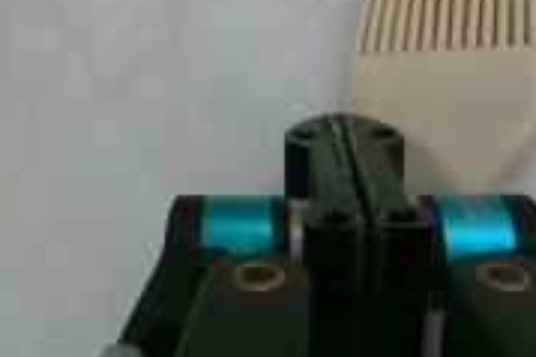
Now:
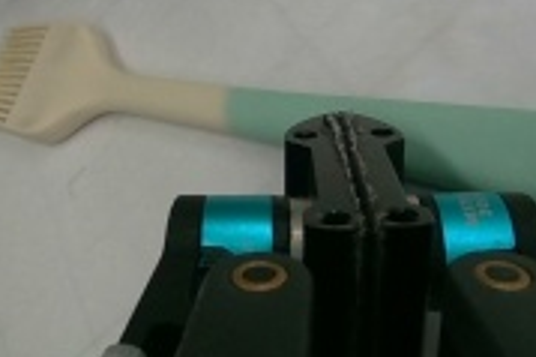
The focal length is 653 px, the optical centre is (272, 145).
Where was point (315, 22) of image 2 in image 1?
[83, 26]
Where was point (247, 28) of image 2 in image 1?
[29, 29]
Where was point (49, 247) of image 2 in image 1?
out of view
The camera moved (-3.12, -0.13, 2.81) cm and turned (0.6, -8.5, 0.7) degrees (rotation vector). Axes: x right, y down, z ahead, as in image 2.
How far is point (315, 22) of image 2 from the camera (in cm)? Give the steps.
Match in image 1: (83, 26)
Lens distortion: small
Without the rotation = (83, 26) rotated by (-0.6, 8.5, -0.7) degrees = (183, 38)
Shift in x = 183 − 315 = -132 px
Pixels from centre = 183 − 272 = -89 px
Depth = (focal length × move right − pixels from centre × move ahead) ÷ shift = (653 × (-3.12) − (-89) × 2.81) ÷ (-132) = (-2037.36 − (-250.09)) ÷ (-132) = -1787.27 ÷ (-132) = 13.5 cm
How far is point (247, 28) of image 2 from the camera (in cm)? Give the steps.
Match in image 1: (29, 29)
Lens distortion: small
Without the rotation = (29, 29) rotated by (-0.6, 8.5, -0.7) degrees = (133, 43)
Shift in x = 133 − 247 = -114 px
Pixels from centre = 133 − 272 = -139 px
Depth = (focal length × move right − pixels from centre × move ahead) ÷ shift = (653 × (-3.12) − (-139) × 2.81) ÷ (-114) = (-2037.36 − (-390.59)) ÷ (-114) = -1646.77 ÷ (-114) = 14.4 cm
